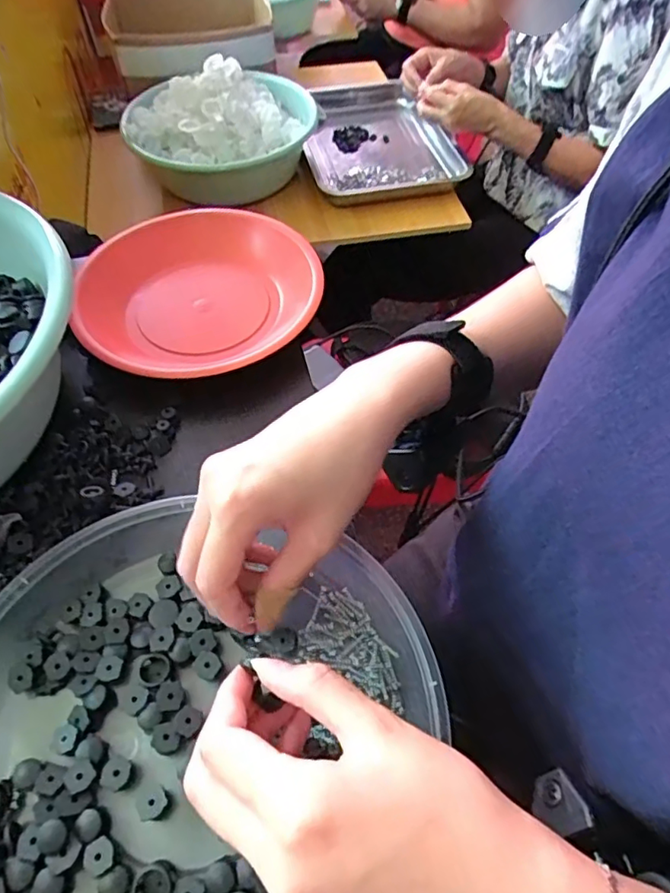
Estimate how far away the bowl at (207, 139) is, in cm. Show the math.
Edge pixels: (119, 126), (316, 126)
True size ≈ 32.3 cm
Apparent size = 316 - 119 = 197 px
Focal length ≈ 550 px
Depth = focal length * true size / apparent size = 550 * 32.3 / 197 = 90.2 cm
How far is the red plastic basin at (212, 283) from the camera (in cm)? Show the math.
Edge pixels: (74, 289), (324, 289)
True size ≈ 20.0 cm
Apparent size = 324 - 74 = 250 px
Depth = focal length * true size / apparent size = 550 * 20.0 / 250 = 44.0 cm
